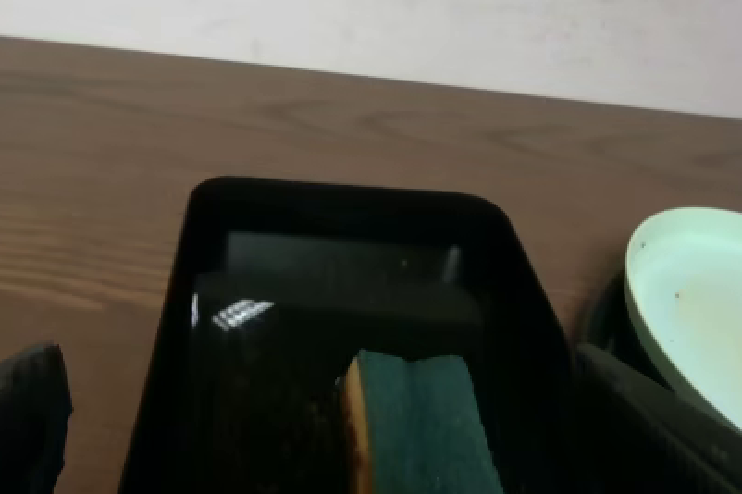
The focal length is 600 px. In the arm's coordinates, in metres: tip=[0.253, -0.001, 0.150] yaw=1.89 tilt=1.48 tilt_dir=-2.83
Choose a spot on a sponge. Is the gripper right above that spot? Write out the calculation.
Sponge: at (409, 404)
Spot straight below the gripper: below the picture
Error right in the picture ≈ 0.056 m
Error up in the picture ≈ 0.096 m
Picture right, in the arm's axes = (cos(yaw), sin(yaw)) = (cos(1.89), sin(1.89)) = (-0.314, 0.949)
Picture up, in the arm's axes = (-sin(yaw), cos(yaw)) = (-0.949, -0.314)
Move = error right × picture right + error up × picture up = 0.056 × (-0.314, 0.949) + 0.096 × (-0.949, -0.314) = (-0.109, 0.023) m
Target = tip + move = (0.253, -0.001) + (-0.109, 0.023) = (0.144, 0.022) m
Length of the move = √((-0.109)² + 0.023²) = 0.111 m
Lined up (within 0.02 m)? 0.111 ≥ 0.02, so no
